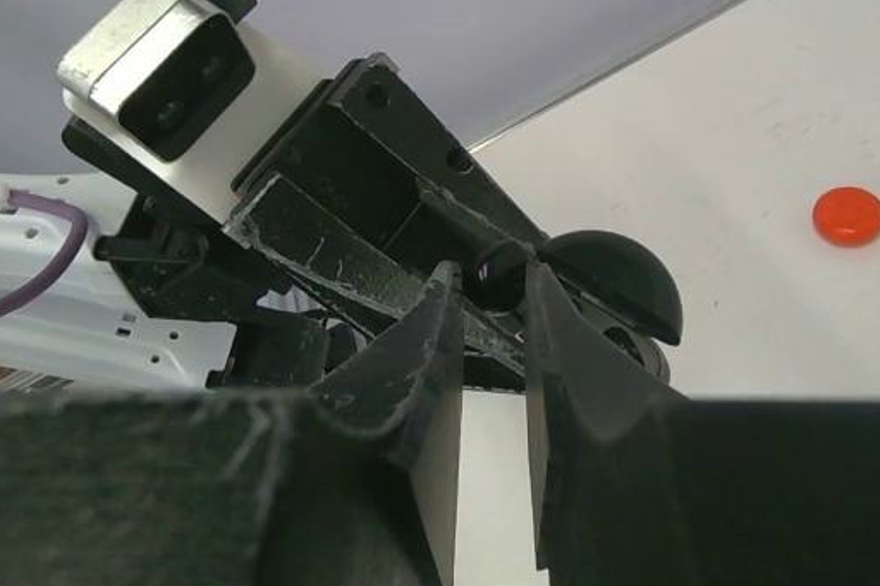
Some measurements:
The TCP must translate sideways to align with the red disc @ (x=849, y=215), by 258 mm right.
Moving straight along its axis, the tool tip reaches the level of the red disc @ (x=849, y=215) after 223 mm.
